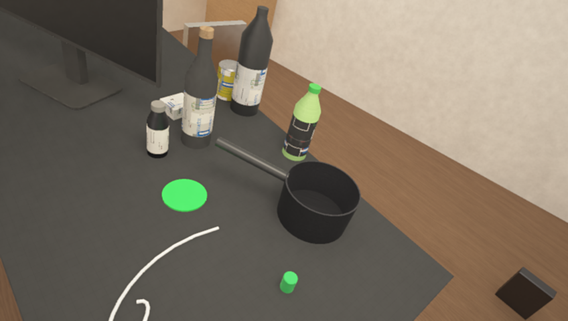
need distance the spot at pixel (x=418, y=241) to the cylinder at pixel (x=289, y=282)
a) 2732 mm b) 4217 mm c) 1147 mm d) 1770 mm
-> d
What's the range from the camera to the bottle at pixel (x=157, y=130)?
a) 2424 mm b) 1684 mm c) 1170 mm d) 813 mm
-> d
does the camera sit more than 2000 mm from the spot at pixel (x=165, y=138)
a) Yes b) No
-> b
